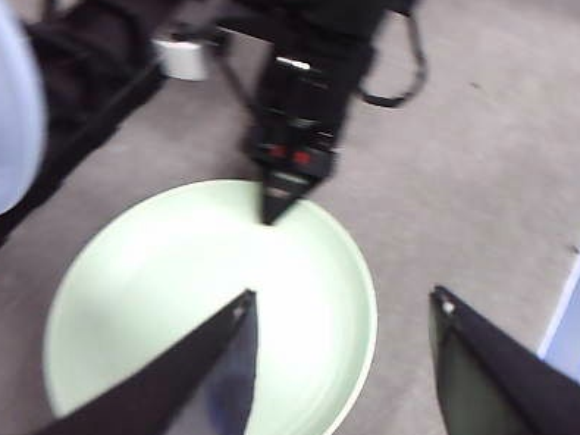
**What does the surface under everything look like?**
It is a plain, greyish surface with a slightly mottled look.

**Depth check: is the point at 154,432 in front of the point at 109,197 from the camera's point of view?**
Yes.

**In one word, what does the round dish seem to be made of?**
Plastic

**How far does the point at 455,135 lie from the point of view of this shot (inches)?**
Approx. 20.2 in.

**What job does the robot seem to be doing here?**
Handling a plate

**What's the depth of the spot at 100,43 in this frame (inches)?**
Approx. 20.0 in.

